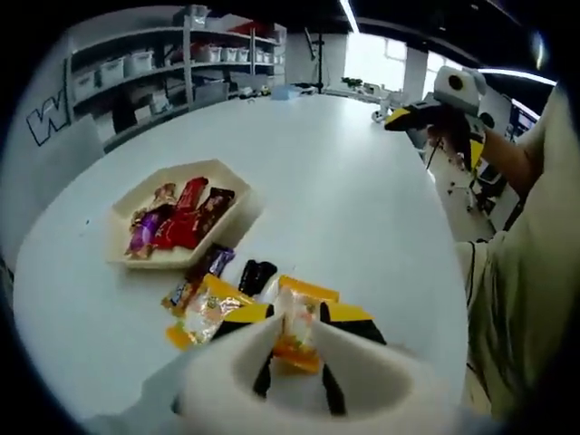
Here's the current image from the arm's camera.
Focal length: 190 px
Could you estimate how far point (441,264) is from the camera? It's roughly 0.176 m from the lens.
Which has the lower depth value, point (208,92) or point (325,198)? Point (325,198) is nearer the lens.
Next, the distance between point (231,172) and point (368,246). It's about 0.197 m.
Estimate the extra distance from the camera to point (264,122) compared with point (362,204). My estimate is 0.325 m.
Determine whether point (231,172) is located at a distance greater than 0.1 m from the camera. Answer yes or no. Yes
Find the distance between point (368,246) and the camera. 0.198 m, roughly.
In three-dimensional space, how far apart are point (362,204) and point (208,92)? It's about 2.353 m.
